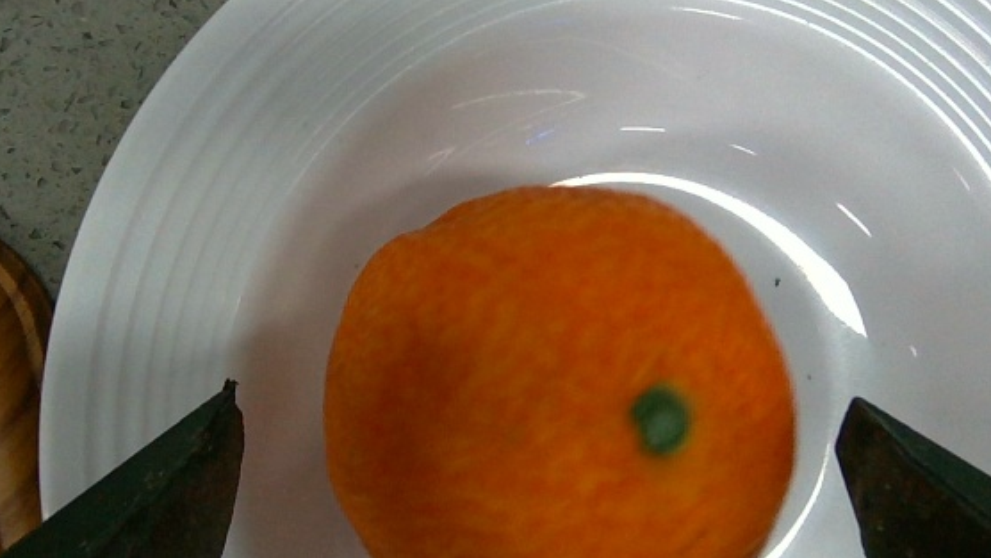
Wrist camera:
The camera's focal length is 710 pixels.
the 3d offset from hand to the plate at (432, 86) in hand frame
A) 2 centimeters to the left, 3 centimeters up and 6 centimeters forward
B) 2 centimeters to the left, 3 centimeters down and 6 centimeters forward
A
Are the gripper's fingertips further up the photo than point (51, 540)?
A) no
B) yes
B
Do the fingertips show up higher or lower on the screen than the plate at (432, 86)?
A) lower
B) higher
A
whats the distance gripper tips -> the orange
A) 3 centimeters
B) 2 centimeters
B
